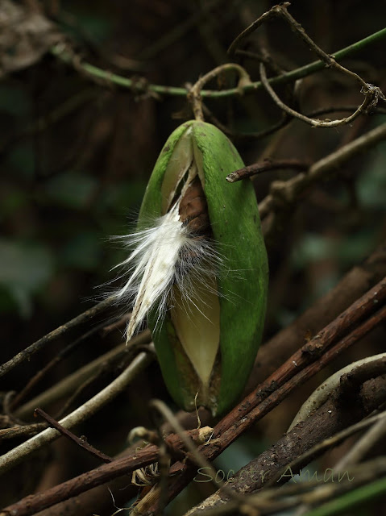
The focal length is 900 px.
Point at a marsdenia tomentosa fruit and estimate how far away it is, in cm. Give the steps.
Pixel: (200, 268)
Edges: (193, 121), (212, 411)
Span in pixels = √((212 − 193)² + (411 − 121)²) = 291 px
True span ≈ 11.9 cm
Distance = focal length × true span / span in pixels = 900 × 11.9 / 291 = 36.8 cm
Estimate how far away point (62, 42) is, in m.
0.570
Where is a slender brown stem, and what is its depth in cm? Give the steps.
Pixel: (266, 168)
Edges: (226, 176), (309, 163)
Span in pixels = √((309 − 226)² + (176 − 163)²) = 84 px
True span ≈ 3.5 cm
Distance = focal length × true span / span in pixels = 900 × 3.5 / 84 = 37.5 cm
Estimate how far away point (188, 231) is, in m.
0.367
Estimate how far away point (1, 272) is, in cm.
59.1
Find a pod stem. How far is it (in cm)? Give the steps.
Pixel: (208, 77)
Edges: (190, 102), (241, 66)
Span in pixels = √((241 − 190)² + (102 − 66)²) = 62 px
True span ≈ 2.8 cm
Distance = focal length × true span / span in pixels = 900 × 2.8 / 62 = 40.6 cm
